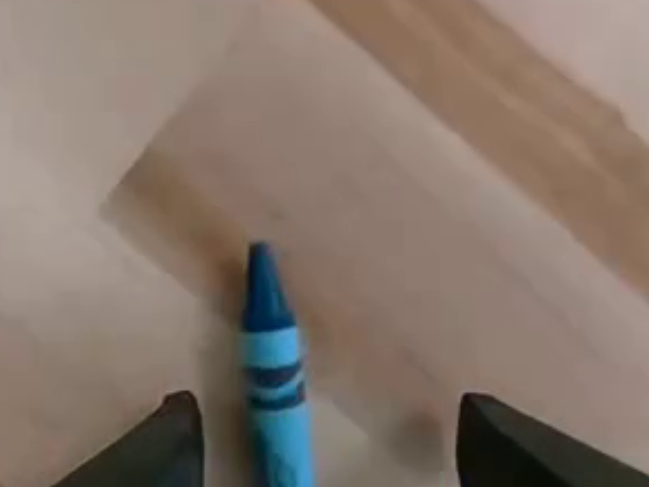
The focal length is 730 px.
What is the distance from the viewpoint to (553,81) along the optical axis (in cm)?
11.4

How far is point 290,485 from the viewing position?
4.24 inches

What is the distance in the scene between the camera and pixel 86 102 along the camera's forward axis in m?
0.105

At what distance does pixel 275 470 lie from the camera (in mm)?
107

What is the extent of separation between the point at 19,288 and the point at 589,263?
0.286ft

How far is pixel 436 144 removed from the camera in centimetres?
11.2

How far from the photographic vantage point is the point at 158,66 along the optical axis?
106mm

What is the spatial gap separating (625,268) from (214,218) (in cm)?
6.4

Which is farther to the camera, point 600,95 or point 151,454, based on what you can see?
point 600,95

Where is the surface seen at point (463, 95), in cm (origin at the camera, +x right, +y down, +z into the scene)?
(2.0, -2.2, 11.2)

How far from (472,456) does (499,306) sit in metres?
0.026

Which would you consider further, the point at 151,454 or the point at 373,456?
the point at 373,456

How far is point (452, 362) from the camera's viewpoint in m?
0.114

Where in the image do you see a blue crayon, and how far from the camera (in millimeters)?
(279, 436), 106 millimeters

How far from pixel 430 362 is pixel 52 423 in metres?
0.059

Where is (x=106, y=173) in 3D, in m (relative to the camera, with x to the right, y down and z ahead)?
(-0.032, -0.010, 0.106)

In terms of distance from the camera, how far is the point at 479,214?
0.372 ft
